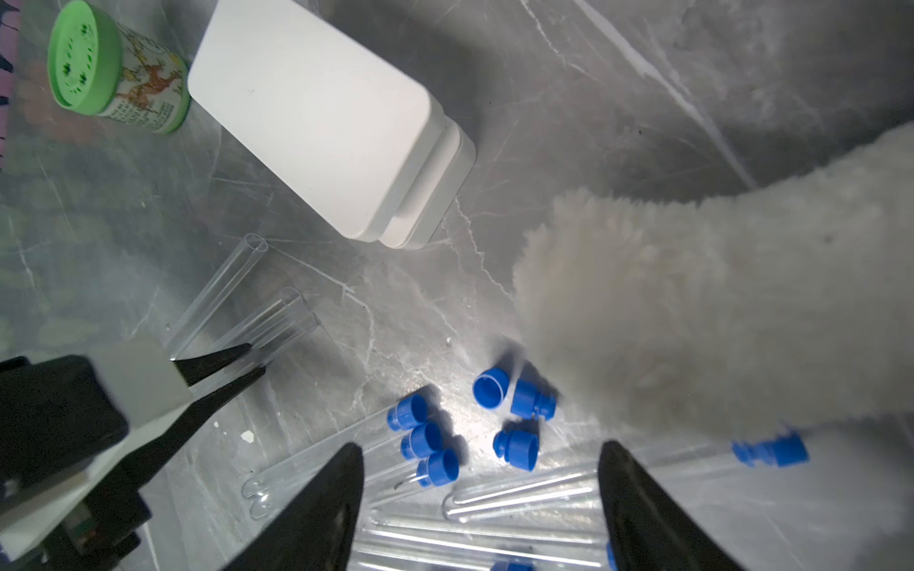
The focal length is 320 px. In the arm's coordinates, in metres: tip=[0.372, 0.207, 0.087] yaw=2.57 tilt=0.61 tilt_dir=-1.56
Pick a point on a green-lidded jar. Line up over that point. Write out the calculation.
Green-lidded jar: at (115, 76)
Going straight down, the gripper lands at: (519, 398)
Offset right in the picture ≈ -0.267 m
Offset up in the picture ≈ 0.178 m
Picture right, in the arm's axes = (cos(yaw), sin(yaw)) = (cos(2.57), sin(2.57)) = (-0.841, 0.541)
Picture up, in the arm's axes = (-sin(yaw), cos(yaw)) = (-0.541, -0.841)
Move = offset right × picture right + offset up × picture up = -0.267 × (-0.841, 0.541) + 0.178 × (-0.541, -0.841) = (0.128, -0.294) m
Goal = tip + move = (0.372, 0.207) + (0.128, -0.294) = (0.500, -0.087) m
Distance to move = √(0.128² + (-0.294)²) = 0.321 m
Lined up already (within 0.02 m)? 0.321 ≥ 0.02, so no
